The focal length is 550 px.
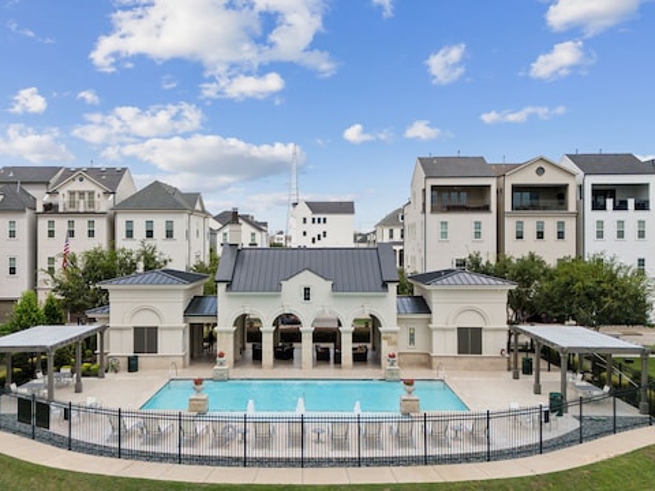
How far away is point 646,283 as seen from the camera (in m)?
37.8

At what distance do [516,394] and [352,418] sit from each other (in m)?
10.0

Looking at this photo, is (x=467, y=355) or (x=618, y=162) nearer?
(x=467, y=355)

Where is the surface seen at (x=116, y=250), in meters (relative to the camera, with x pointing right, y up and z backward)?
(-16.51, -0.38, -42.69)

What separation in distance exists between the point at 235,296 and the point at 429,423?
14305 millimetres

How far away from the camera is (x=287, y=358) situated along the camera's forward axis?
108 ft

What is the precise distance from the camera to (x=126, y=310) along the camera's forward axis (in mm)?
30197

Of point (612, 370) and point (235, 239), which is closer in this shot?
point (612, 370)

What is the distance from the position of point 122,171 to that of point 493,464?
49043mm

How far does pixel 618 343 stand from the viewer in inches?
932

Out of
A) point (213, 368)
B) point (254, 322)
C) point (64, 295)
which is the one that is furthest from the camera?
point (254, 322)

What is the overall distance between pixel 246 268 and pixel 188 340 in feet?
17.7

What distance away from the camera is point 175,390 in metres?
25.8

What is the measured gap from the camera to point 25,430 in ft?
62.1

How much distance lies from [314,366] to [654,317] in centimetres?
3390

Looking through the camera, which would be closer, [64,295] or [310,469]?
[310,469]

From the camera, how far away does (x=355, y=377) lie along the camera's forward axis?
2846cm

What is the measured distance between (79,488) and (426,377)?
18.1m

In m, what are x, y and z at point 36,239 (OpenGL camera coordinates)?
(-27.34, 0.57, -50.89)

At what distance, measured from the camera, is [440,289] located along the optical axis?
30.7m

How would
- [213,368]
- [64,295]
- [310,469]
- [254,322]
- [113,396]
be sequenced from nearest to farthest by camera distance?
[310,469], [113,396], [213,368], [64,295], [254,322]

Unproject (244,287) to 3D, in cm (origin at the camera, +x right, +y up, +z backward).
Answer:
(-462, -233, -3074)

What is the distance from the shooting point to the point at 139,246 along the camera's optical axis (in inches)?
1956
